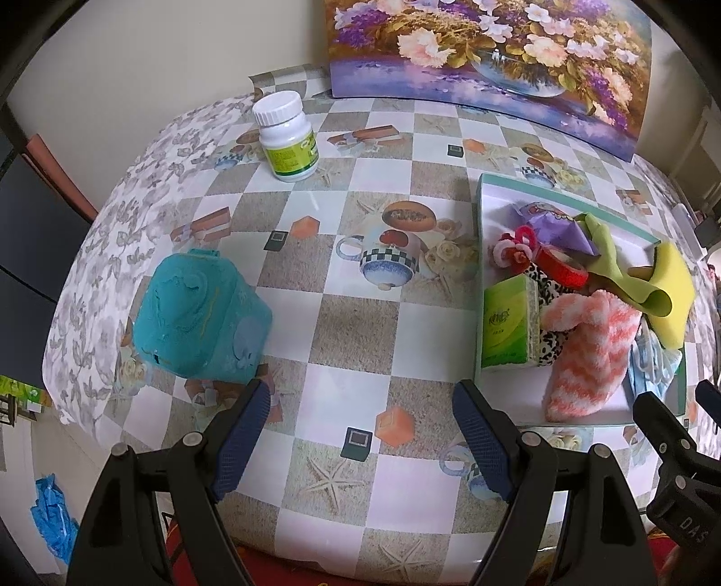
The camera is separated from the surface at (226,360) by 16.3 cm.
The surface at (272,130) is at a depth of 22.5 cm.
The z-distance from the camera to the surface at (135,202) is 34.4 cm.
From the lens, the surface at (577,258) is about 20.4 cm away.
The vector from the surface at (515,300) to the surface at (142,197) has a length of 55.6 cm.
